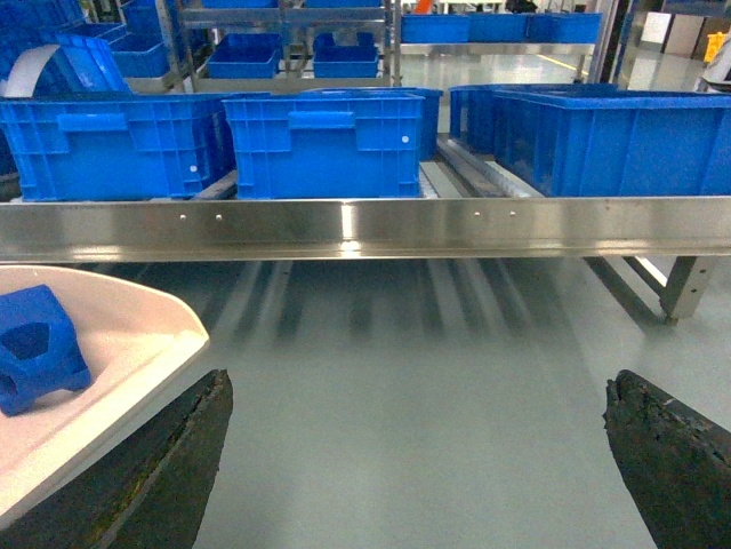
I want to know how far the surface at (559, 307) is from the camera. (in centimetres)

Roughly 108.9 centimetres.

If you measured straight from the surface at (629, 264) to the surface at (473, 281) with a ruler, what would you get? (in centimetres)

They're about 46.9 centimetres apart.

Estimate the distance between the camera and the surface at (473, 281). (in centimetres)

117.9 centimetres from the camera.

Farther one, the surface at (611, 295) or the surface at (214, 135)?

That's the surface at (611, 295).

How far is the surface at (134, 336) from me, looking through this camera? (in centimetres)

Depth: 31.7 centimetres.

Compare the depth of the surface at (629, 264) and the surface at (50, 477). Which is farther?

Farther: the surface at (629, 264)

Q: distance between the surface at (611, 295) and the surface at (559, 307)? (in centimetres)

About 15.2 centimetres, straight-line.

